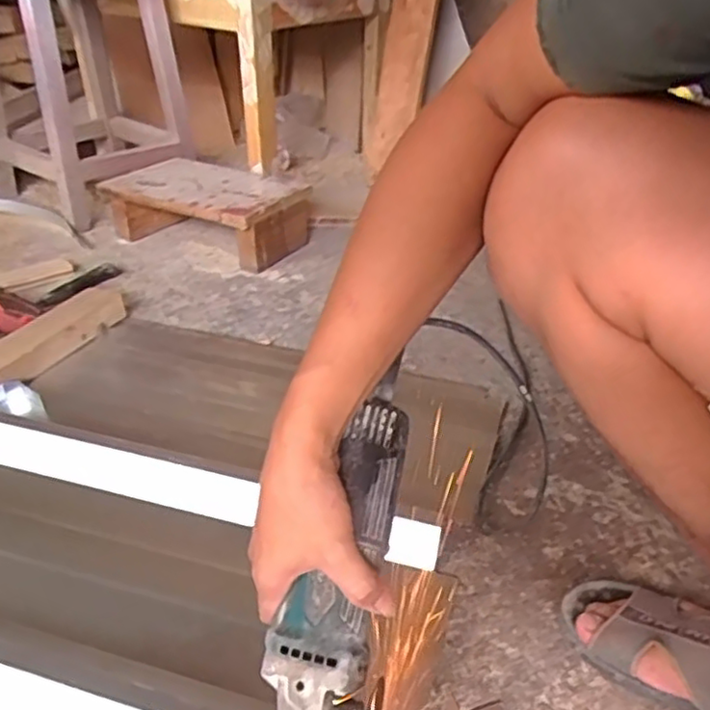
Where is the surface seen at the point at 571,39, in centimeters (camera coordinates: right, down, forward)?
(10.3, -14.6, 34.4)

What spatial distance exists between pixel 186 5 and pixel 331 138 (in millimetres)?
561

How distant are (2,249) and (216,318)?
1.718ft

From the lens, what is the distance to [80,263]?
125.6cm

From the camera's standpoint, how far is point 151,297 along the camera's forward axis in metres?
1.146

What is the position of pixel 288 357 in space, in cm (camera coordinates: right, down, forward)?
(-9.4, 0.9, 98.0)

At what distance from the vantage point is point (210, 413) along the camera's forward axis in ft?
2.771

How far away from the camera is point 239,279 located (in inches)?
47.56

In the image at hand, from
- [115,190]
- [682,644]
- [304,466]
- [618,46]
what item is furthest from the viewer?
[115,190]

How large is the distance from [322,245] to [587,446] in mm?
719

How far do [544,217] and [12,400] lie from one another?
0.733 meters

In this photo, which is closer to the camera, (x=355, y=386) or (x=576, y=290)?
(x=576, y=290)

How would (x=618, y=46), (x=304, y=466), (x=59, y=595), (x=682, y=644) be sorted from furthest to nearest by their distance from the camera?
1. (x=59, y=595)
2. (x=682, y=644)
3. (x=304, y=466)
4. (x=618, y=46)

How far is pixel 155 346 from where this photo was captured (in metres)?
0.987

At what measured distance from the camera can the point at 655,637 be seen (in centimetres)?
50.4

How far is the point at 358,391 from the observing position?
436 millimetres

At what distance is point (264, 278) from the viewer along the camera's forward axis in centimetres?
121.1

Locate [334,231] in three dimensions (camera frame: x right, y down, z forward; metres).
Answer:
(-0.040, -0.242, 1.431)

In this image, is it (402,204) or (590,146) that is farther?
(402,204)

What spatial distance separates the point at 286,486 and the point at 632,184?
25.3 centimetres

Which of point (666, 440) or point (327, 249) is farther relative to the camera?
point (327, 249)

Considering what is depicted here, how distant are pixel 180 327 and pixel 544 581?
2.206 feet

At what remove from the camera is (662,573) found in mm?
632
